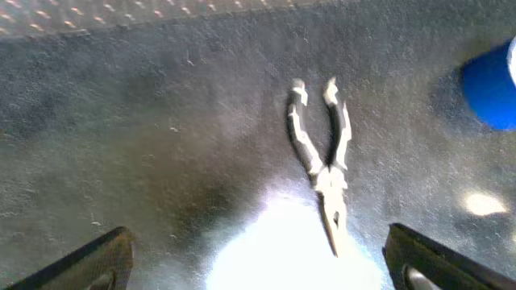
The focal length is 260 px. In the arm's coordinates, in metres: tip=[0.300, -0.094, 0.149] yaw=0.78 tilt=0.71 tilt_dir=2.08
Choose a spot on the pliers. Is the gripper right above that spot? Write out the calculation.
Pliers: pixel (325, 173)
Going straight down, the gripper lands at: (228, 218)
Gap right in the picture ≈ 0.090 m
Gap up in the picture ≈ 0.043 m
Picture right, in the arm's axes = (cos(yaw), sin(yaw)) = (cos(0.78), sin(0.78)) = (0.711, 0.703)
Picture up, in the arm's axes = (-sin(yaw), cos(yaw)) = (-0.703, 0.711)
Move = gap right * picture right + gap up * picture up = 0.090 * (0.711, 0.703) + 0.043 * (-0.703, 0.711) = (0.034, 0.094) m
New position = tip + move = (0.300, -0.094) + (0.034, 0.094) = (0.334, 0.000) m
Distance to move = sqrt(0.034^2 + 0.094^2) = 0.100 m
Lined up (within 0.02 m)? 0.100 >= 0.02, so no
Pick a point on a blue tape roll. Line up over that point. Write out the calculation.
Blue tape roll: pixel (489, 72)
Going straight down, the gripper lands at: (228, 218)
Gap right in the picture ≈ 0.257 m
Gap up in the picture ≈ 0.149 m
Picture right, in the arm's axes = (cos(yaw), sin(yaw)) = (cos(0.78), sin(0.78)) = (0.711, 0.703)
Picture up, in the arm's axes = (-sin(yaw), cos(yaw)) = (-0.703, 0.711)
Move = gap right * picture right + gap up * picture up = 0.257 * (0.711, 0.703) + 0.149 * (-0.703, 0.711) = (0.078, 0.287) m
New position = tip + move = (0.300, -0.094) + (0.078, 0.287) = (0.378, 0.193) m
Distance to move = sqrt(0.078^2 + 0.287^2) = 0.297 m
Already lined up (within 0.02 m)? 0.297 >= 0.02, so no
